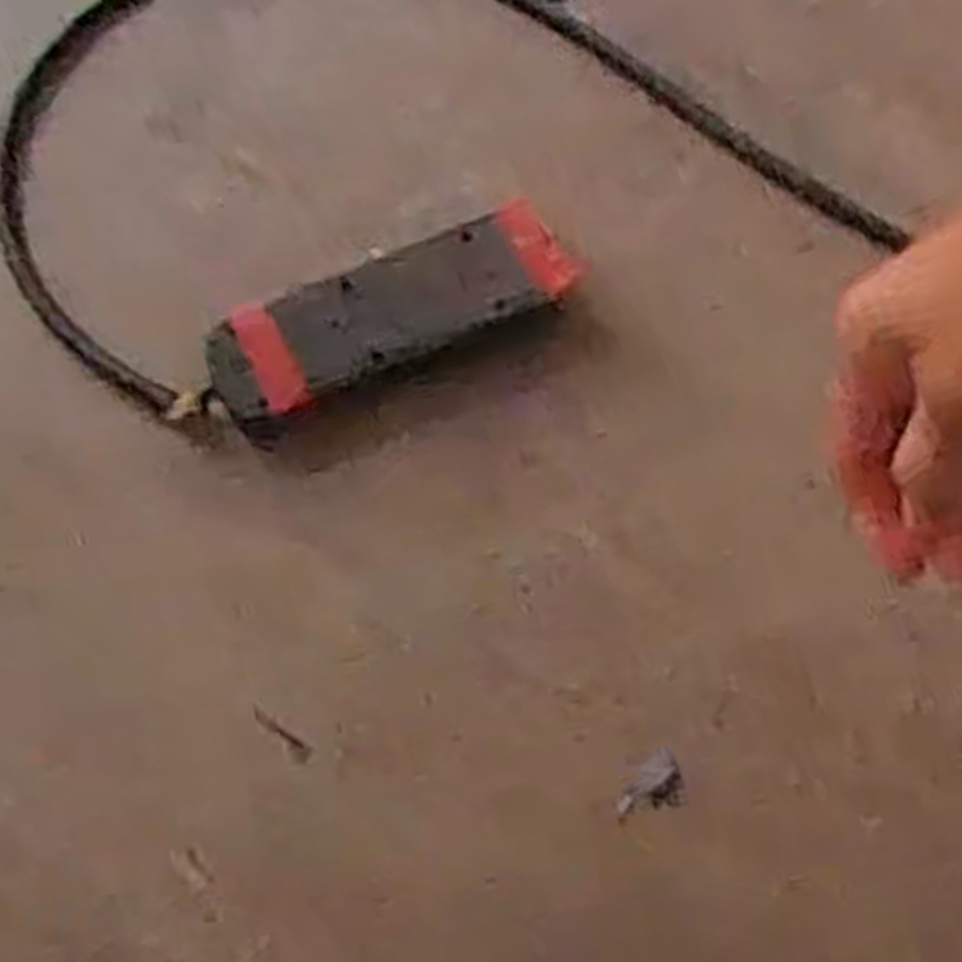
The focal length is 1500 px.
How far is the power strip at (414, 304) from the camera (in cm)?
73.6
